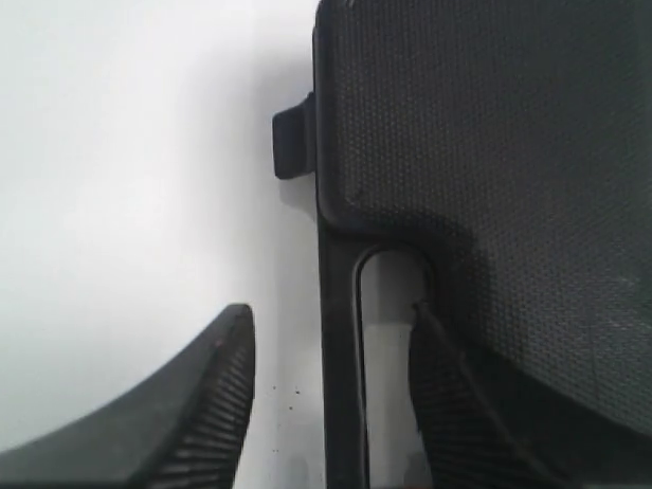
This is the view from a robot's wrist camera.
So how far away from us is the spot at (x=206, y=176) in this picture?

That's 21.8 centimetres.

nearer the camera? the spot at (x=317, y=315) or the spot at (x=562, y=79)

Pretty sure it's the spot at (x=562, y=79).

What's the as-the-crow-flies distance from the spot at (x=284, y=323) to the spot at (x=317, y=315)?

Looks like 1.3 centimetres.

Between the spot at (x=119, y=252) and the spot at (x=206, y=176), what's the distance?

My estimate is 4.7 centimetres.

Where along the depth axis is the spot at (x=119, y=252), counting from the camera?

About 21.6 centimetres from the camera.

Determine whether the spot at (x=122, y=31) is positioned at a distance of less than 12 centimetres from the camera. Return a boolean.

False

